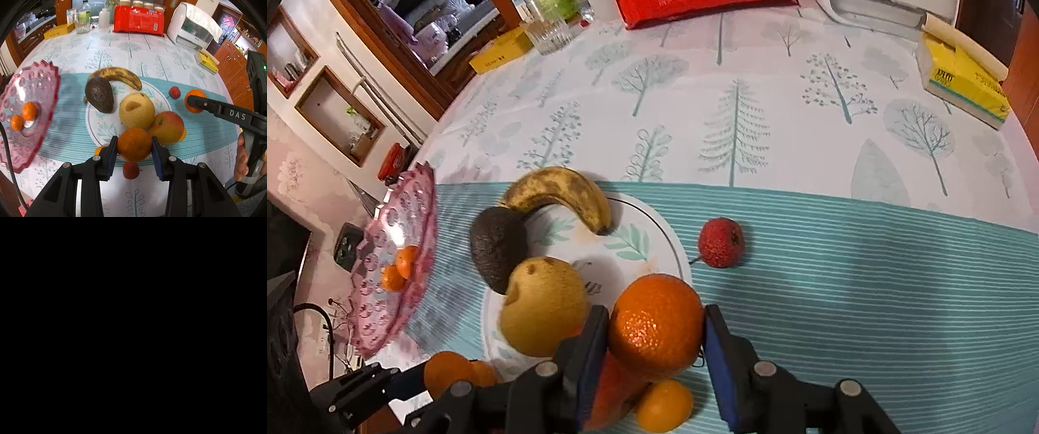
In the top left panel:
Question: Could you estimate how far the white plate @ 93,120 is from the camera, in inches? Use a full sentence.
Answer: The white plate @ 93,120 lies at roughly 8.0 in from the camera.

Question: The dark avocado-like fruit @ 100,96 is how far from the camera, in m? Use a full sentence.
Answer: The camera sees the dark avocado-like fruit @ 100,96 at a depth of 0.182 m.

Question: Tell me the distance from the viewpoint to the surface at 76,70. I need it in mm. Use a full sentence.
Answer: The camera sees the surface at 76,70 at a depth of 251 mm.

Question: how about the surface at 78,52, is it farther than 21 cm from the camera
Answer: yep

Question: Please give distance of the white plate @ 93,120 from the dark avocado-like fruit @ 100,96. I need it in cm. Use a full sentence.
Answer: In the real scene, the white plate @ 93,120 and the dark avocado-like fruit @ 100,96 are separated by 5.6 cm, point to point.

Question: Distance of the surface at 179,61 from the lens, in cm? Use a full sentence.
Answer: Along the camera's viewing axis, the surface at 179,61 is 37.6 cm out.

